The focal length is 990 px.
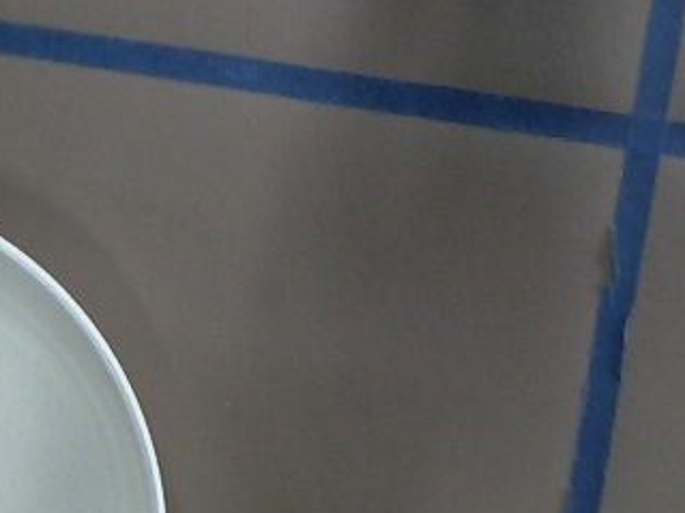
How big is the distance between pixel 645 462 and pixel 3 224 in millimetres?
209

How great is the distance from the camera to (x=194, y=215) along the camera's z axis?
307 millimetres

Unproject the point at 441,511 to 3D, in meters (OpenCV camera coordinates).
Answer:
(0.030, 0.077, 0.292)

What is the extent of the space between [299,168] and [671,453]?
0.139 meters

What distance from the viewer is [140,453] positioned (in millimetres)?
291

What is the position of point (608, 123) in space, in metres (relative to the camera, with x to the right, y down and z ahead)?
(0.078, -0.039, 0.292)

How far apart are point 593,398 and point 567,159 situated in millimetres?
71

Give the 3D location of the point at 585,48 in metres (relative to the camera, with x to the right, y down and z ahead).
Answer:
(0.071, -0.061, 0.294)

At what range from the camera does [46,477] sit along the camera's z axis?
30.2 cm

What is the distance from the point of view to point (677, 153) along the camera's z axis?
0.288 m

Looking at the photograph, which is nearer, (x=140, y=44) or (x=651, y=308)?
(x=651, y=308)

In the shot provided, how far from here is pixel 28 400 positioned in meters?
0.304

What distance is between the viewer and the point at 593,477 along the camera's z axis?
286 mm

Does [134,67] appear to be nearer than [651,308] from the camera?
No

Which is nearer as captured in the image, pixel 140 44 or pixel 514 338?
pixel 514 338

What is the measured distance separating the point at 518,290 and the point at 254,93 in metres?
0.099

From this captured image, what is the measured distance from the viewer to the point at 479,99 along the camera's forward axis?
0.297 metres

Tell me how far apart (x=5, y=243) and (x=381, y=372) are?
4.57 inches

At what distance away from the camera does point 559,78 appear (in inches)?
11.59

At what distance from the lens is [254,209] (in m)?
0.304

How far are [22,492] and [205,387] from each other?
0.064 metres
